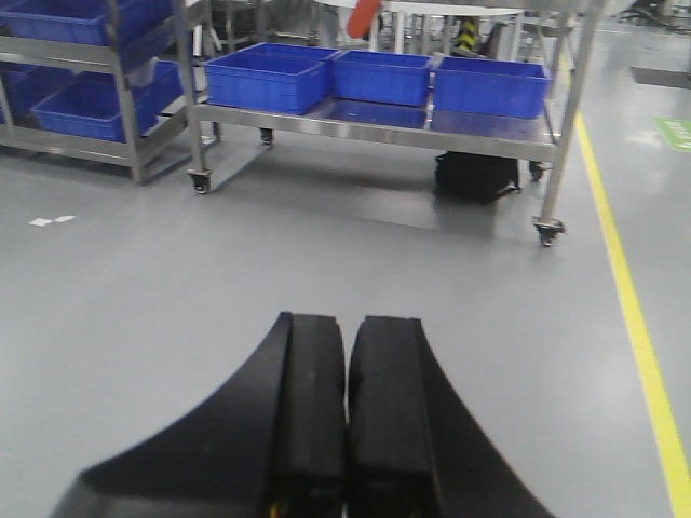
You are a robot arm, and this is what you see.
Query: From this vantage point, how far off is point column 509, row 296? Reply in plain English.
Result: Maybe 5.6 feet.
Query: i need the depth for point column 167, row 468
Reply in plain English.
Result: Estimated at 0.2 feet.
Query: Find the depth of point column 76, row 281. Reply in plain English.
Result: Close to 5.6 feet.
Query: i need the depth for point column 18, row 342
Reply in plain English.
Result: Around 4.7 feet.
